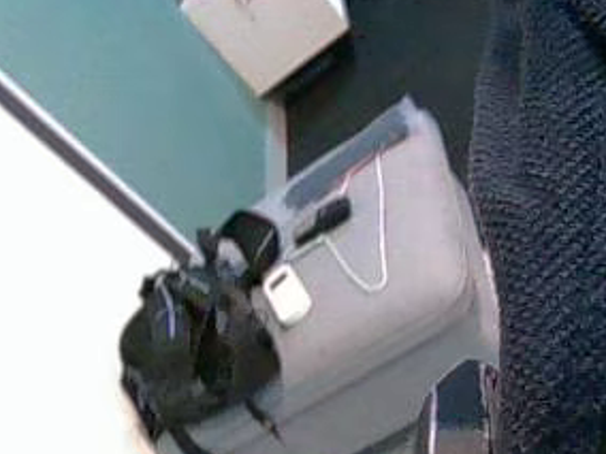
Depth to the point at x=519, y=344, please. [cm] Round it. Write numbers in words.
=> Seven centimetres
Give an estimate of the distance between the point at x=348, y=388 and the point at x=530, y=231. [cm] Round it. Write numbers in words.
=> One hundred seven centimetres
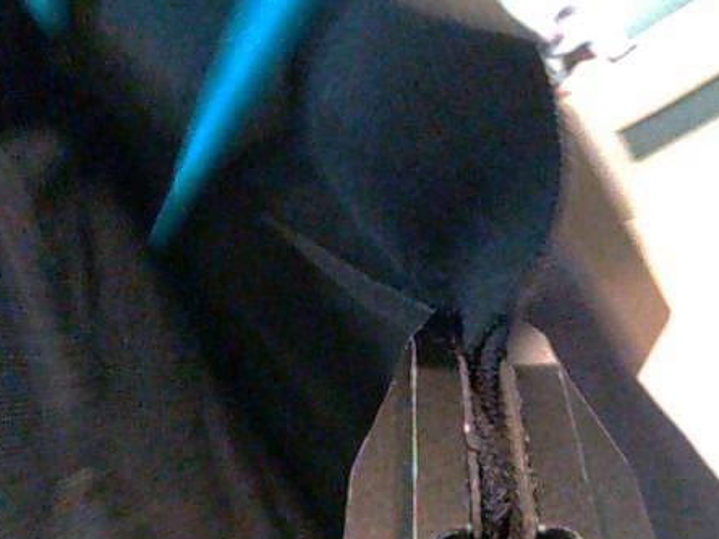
Depth to the point at x=520, y=162, please. [cm] Round it. Write numbers in words.
=> Eight centimetres
Give an estimate of the distance between the point at x=593, y=424 and the point at x=428, y=243. [cm] Round it. Write numbers in words.
=> Three centimetres
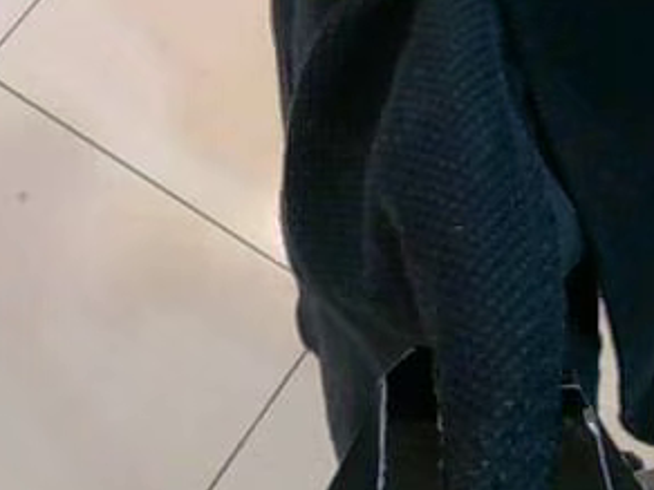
Depth to the point at x=458, y=466, please. [cm] Round it. Write numbers in words.
=> Seven centimetres
Give an estimate of the distance between the point at x=572, y=403 and the point at x=413, y=245. [cm] Round it. Write numbers in words.
=> Two centimetres
